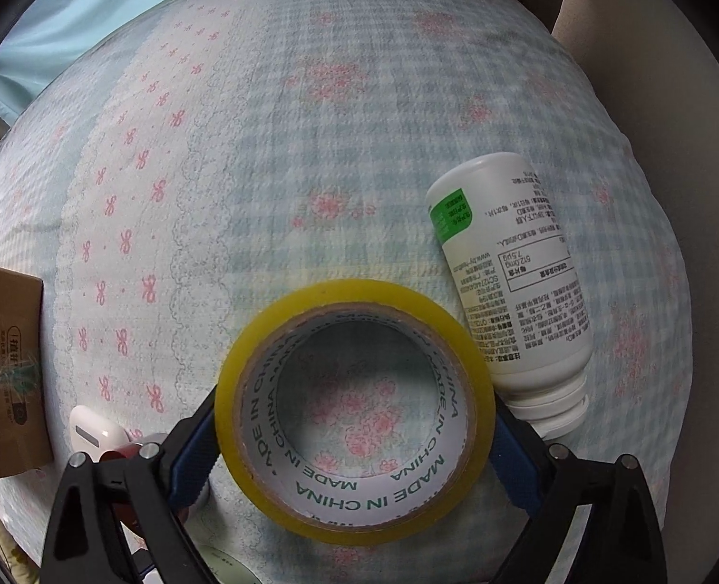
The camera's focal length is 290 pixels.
[request] Kindly provide the distance between the surface at [410, 406] and the surface at [357, 305]. Use centimeters. No need to be exact.
[reply] 6
[request] Estimate the true distance between the surface at [521, 370] and the surface at [395, 524]. Use centimeters. No need to be exact.
[reply] 7
[request] Please identify which of the surface at [521, 370] and the surface at [507, 507] is nearest the camera.
[reply] surface at [521, 370]
[request] Tell me how far into the scene the surface at [355, 85] sits, measured from the camera. Use centimeters. No need to be exact.
[reply] 15
[request] At what distance from the camera does the surface at [481, 131] appear, in centimeters? No need to be exact.
[reply] 14
